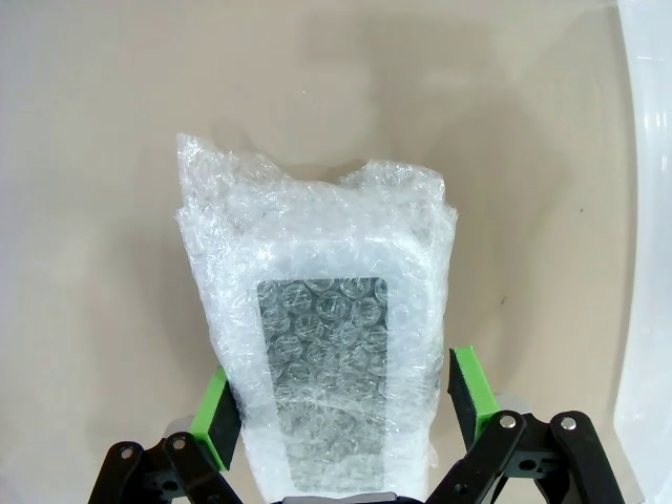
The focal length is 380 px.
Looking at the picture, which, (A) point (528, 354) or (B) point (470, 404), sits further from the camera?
(A) point (528, 354)

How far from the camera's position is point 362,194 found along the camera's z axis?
4.55 inches

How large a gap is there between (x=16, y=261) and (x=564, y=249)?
0.304 m

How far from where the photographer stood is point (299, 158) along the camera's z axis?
15.3cm

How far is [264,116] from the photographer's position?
0.147 meters

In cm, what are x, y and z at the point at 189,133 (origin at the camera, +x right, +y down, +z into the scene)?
(-6.4, -5.3, 14.9)

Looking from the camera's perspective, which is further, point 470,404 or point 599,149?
point 599,149

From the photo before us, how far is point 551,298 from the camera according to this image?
17.5 centimetres

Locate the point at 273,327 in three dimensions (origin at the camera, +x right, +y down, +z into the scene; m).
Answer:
(-0.019, 0.020, 0.111)

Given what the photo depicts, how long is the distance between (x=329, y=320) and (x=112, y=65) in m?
0.148

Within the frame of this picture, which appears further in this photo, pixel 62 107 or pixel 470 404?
pixel 62 107

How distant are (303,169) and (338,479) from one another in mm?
133

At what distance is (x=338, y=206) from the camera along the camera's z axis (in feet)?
0.361

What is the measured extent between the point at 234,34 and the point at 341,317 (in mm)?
120

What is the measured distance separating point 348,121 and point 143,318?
0.141 m

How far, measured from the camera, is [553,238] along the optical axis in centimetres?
16.4

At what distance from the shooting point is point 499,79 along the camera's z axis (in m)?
0.140

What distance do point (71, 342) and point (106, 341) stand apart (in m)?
0.030

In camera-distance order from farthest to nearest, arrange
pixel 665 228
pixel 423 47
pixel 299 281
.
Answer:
pixel 665 228 > pixel 423 47 > pixel 299 281

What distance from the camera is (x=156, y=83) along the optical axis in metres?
0.141

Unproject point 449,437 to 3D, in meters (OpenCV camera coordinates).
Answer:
(0.067, 0.108, 0.207)

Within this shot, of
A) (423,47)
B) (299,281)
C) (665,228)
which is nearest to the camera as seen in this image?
(299,281)

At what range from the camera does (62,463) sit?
0.235 metres
